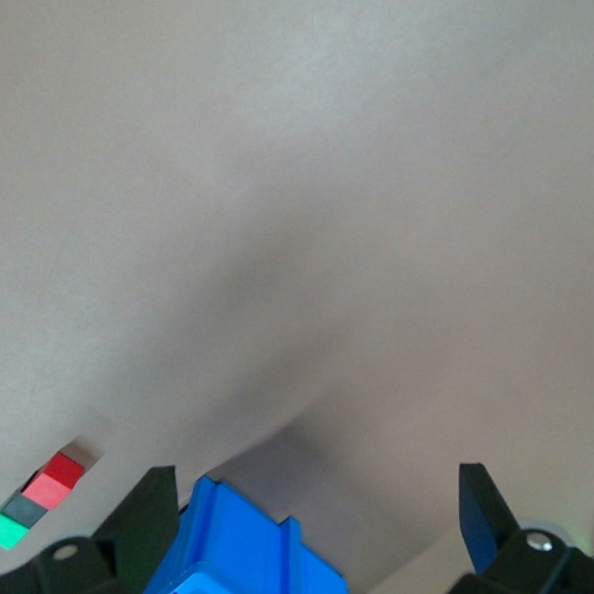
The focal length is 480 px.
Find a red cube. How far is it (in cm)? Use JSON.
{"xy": [57, 477], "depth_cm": 49.6}
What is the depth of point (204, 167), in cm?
44.4
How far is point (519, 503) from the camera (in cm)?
61.3
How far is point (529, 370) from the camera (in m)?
0.551
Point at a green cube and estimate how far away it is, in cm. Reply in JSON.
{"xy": [5, 532], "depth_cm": 50.1}
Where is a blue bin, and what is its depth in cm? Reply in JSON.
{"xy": [228, 550], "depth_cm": 47.0}
